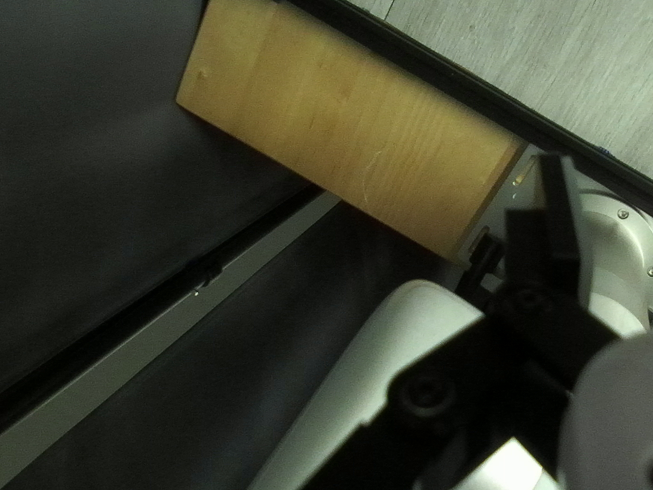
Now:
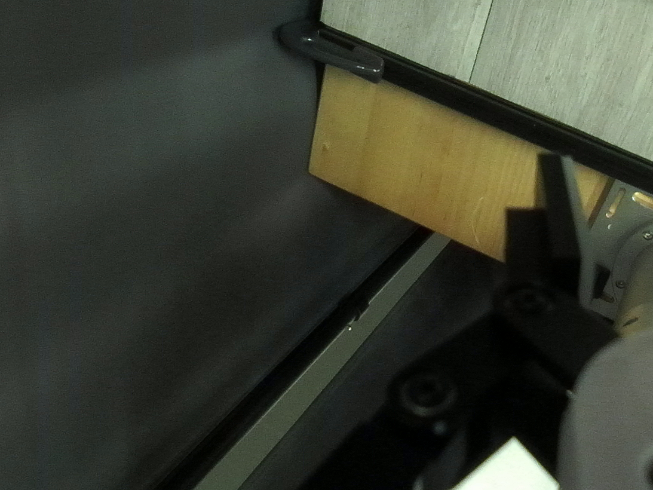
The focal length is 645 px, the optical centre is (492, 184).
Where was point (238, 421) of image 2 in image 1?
[42, 382]
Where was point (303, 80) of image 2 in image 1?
out of view
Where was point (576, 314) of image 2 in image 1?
on the gripper
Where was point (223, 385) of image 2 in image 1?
[28, 335]
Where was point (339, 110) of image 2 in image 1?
[225, 32]
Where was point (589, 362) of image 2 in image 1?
on the gripper
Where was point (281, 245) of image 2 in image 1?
[130, 179]
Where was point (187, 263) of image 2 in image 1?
[6, 171]
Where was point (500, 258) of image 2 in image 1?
[390, 221]
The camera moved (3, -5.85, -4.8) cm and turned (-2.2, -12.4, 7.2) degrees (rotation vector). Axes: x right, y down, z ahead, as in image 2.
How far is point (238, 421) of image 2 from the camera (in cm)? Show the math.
In image 1: (42, 382)
Lens distortion: small
Corrected for the turn = (42, 382) rotated by (2.2, 12.4, -7.2) degrees = (250, 375)
Parallax in y = 375 - 421 = -46 px
Pixels from centre = 375 - 184 = 191 px
Depth = (focal length * move down - pixels from centre * move ahead) / parallax = (645 * (-5.85) - 191 * (-4.8)) / (-46) = (-3773.25 - (-916.8)) / (-46) = -2856.45 / (-46) = 62.1 cm
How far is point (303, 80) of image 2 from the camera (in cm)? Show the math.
In image 1: out of view, so can't triangulate
Estimated depth ≈ 62.1 cm
